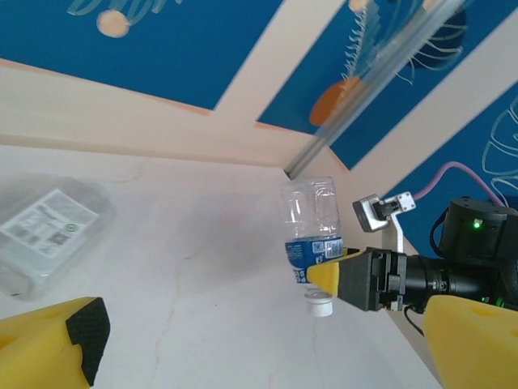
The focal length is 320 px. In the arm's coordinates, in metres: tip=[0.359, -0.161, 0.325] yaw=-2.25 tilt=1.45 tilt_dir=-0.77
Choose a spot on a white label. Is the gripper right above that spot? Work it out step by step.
White label: at (51, 231)
Spot straight below the gripper: below the image
Error right in the image ≈ -0.110 m
Error up in the image ≈ 0.204 m
Image right, in the arm's axes = (cos(yaw), sin(yaw)) = (cos(-2.25), sin(-2.25)) = (-0.628, -0.778)
Image up, in the arm's axes = (-sin(yaw), cos(yaw)) = (0.778, -0.628)
Move = error right × image right + error up × image up = -0.110 × (-0.628, -0.778) + 0.204 × (0.778, -0.628) = (0.228, -0.043) m
Goal = tip + move = (0.359, -0.161) + (0.228, -0.043) = (0.587, -0.204) m
Length of the move = √(0.228² + (-0.043)²) = 0.232 m
Lined up (within 0.02 m)? 0.232 ≥ 0.02, so no
